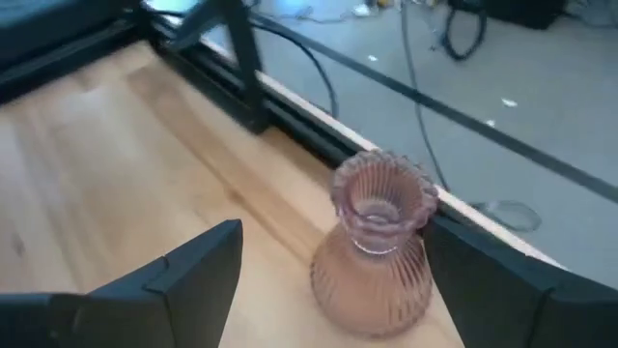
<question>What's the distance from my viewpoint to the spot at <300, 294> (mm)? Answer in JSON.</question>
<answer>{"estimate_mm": 182}</answer>
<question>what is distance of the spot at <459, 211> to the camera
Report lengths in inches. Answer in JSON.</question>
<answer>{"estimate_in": 7.2}</answer>
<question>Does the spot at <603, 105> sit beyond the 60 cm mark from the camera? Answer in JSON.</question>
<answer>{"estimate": true}</answer>
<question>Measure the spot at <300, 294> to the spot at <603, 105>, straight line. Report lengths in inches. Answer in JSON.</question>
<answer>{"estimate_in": 71.7}</answer>
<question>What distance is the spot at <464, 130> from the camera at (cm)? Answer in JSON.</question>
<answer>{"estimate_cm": 137.5}</answer>
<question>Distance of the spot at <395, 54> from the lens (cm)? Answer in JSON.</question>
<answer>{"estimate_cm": 176.2}</answer>
